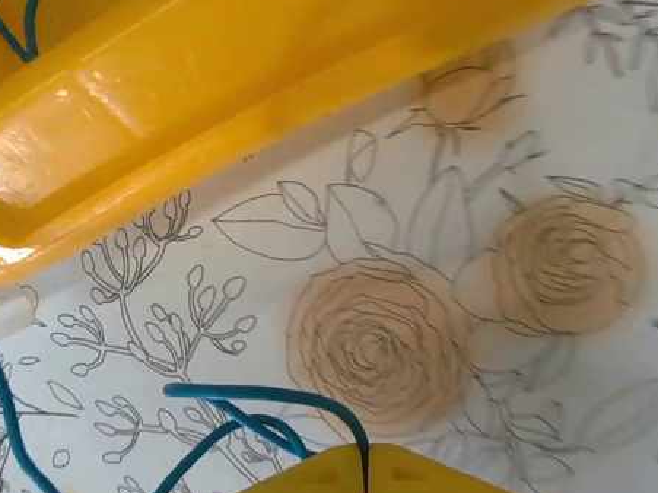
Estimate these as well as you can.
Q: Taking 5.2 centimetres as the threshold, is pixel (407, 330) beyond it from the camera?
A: Yes
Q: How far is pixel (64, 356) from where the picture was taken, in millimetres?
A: ~143 millimetres
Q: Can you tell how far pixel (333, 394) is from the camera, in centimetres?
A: ~12.1 centimetres
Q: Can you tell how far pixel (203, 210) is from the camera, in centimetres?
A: ~12.7 centimetres
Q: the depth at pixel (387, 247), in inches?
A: ~4.5 inches
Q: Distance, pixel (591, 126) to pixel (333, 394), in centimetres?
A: ~7.4 centimetres
